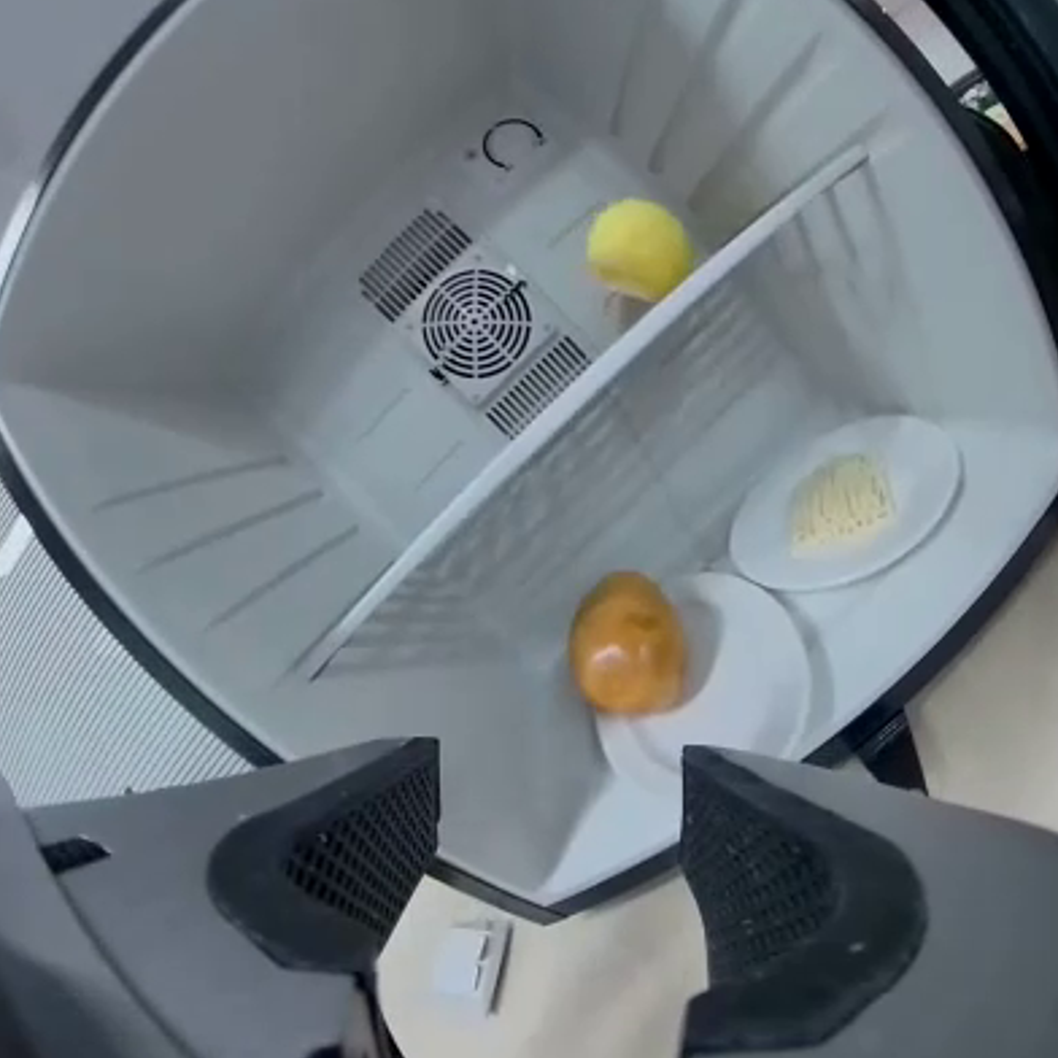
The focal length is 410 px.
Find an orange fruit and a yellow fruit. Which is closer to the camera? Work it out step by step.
Orange fruit: at (624, 643), depth ≈ 20.4 cm
Yellow fruit: at (635, 246), depth ≈ 13.1 cm
Comparison: 13.1 < 20.4
Answer: yellow fruit
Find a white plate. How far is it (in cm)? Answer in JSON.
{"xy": [746, 667], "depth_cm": 19.5}
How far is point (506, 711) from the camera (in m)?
0.270
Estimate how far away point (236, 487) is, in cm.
21.5
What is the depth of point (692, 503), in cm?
31.3
